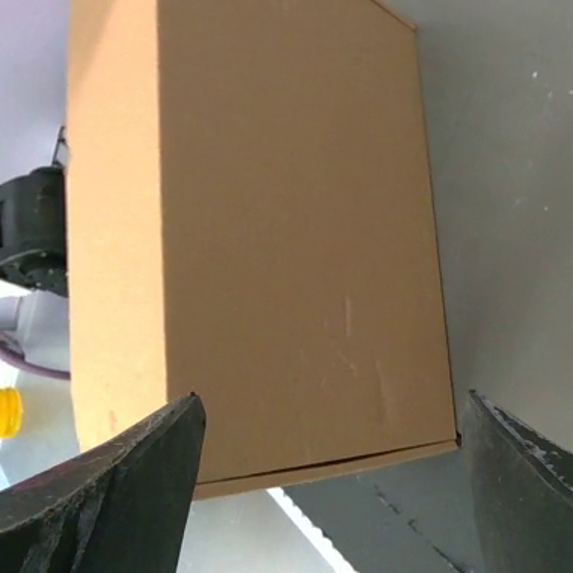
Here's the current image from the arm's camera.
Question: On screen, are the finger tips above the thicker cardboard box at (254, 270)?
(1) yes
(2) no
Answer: 2

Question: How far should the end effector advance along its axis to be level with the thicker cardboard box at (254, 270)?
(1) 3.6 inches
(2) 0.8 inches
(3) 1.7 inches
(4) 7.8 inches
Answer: 1

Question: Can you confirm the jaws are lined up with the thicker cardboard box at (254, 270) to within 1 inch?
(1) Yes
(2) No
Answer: 2

